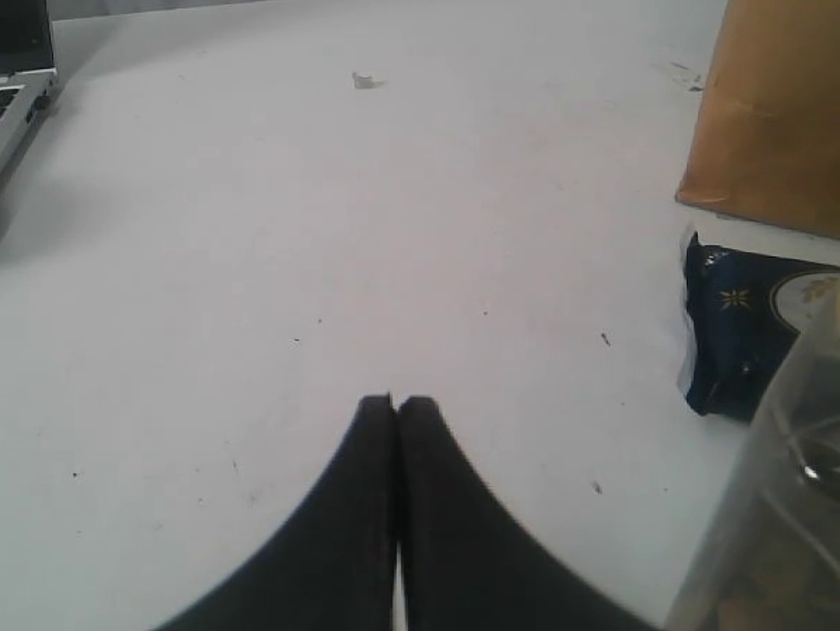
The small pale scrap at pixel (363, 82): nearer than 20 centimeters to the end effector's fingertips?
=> no
